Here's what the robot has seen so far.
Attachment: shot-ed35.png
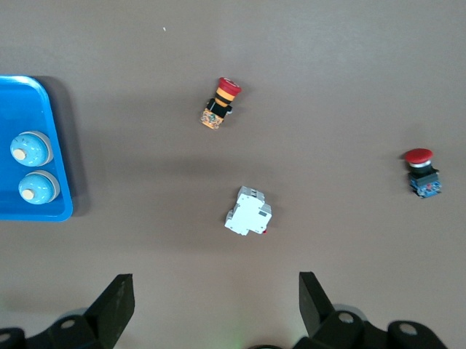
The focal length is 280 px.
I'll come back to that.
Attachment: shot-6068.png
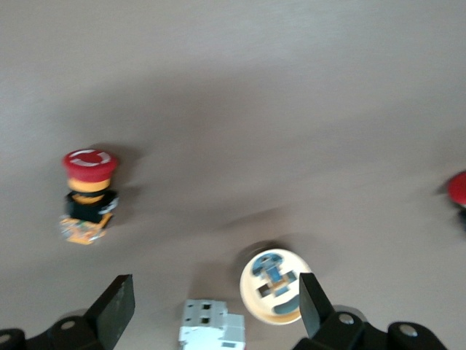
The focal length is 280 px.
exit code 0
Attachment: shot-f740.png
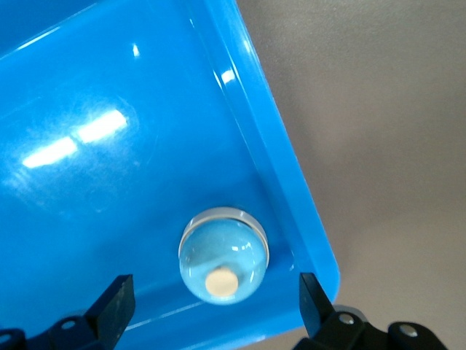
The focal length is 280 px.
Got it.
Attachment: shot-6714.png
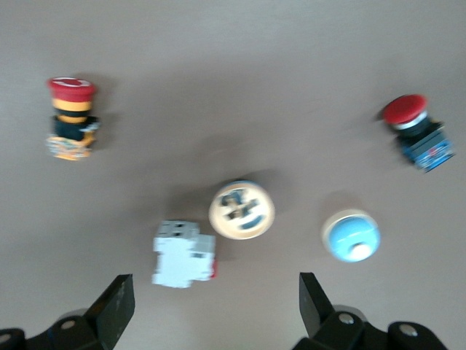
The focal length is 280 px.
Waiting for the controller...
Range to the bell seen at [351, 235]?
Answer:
32.7 cm.
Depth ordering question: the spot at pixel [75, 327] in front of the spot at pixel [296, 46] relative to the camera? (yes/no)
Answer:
Yes.
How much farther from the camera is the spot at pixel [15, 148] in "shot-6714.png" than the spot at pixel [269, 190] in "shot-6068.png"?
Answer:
5.1 cm.
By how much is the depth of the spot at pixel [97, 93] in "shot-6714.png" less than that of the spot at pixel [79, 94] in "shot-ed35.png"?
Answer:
18.7 cm.
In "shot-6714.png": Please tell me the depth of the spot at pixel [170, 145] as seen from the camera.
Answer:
31.1 cm.
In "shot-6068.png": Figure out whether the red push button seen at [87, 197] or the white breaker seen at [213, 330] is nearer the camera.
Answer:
The red push button.
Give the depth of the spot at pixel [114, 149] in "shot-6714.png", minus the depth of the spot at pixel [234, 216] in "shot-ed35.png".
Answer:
-18.5 cm.
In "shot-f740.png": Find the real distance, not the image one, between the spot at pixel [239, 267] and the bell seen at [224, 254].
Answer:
1.2 cm.
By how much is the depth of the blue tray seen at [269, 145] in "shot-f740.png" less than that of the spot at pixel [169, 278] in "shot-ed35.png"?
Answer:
44.3 cm.
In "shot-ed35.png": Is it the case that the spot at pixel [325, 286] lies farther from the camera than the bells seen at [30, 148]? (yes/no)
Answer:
Yes.
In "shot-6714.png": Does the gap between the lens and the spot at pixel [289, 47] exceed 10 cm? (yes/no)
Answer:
Yes.
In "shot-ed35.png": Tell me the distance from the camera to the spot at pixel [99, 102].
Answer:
47.7 cm.
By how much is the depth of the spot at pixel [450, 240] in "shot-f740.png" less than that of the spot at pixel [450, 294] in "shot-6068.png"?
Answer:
9.9 cm.
